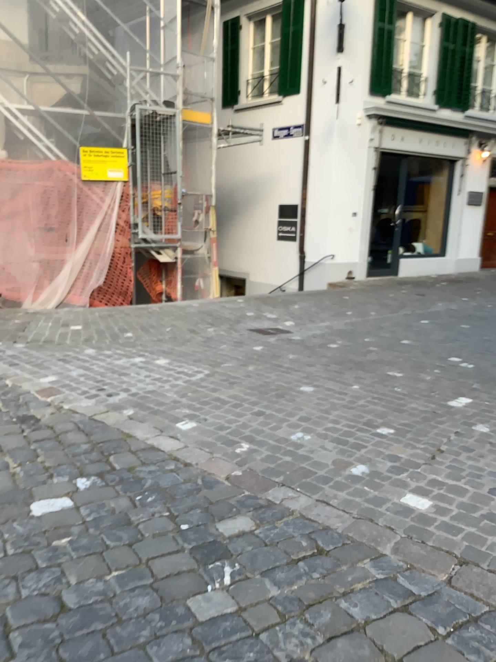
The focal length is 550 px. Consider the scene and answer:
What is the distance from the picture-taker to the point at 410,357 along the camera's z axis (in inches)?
194

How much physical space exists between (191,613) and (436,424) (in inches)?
82.2

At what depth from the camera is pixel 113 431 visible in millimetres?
3158

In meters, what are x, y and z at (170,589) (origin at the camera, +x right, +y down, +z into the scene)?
(-0.25, 0.87, 1.81)

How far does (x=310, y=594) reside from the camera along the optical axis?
1.81 m

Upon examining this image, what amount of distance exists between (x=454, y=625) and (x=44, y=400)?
2777mm

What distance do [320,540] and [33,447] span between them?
1603 mm

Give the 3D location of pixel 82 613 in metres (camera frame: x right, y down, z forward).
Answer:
(-0.50, 0.88, 1.70)

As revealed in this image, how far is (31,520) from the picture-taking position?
7.28ft

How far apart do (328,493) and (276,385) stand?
161 cm

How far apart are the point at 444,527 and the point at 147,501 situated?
1238 millimetres

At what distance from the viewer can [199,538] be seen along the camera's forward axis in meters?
2.15

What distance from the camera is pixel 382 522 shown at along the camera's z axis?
2.26m

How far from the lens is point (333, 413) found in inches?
137

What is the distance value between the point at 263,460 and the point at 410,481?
0.72m

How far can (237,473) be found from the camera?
269cm

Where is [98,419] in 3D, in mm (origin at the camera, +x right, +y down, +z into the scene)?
(-897, 573, 3340)

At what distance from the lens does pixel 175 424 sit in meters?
3.30
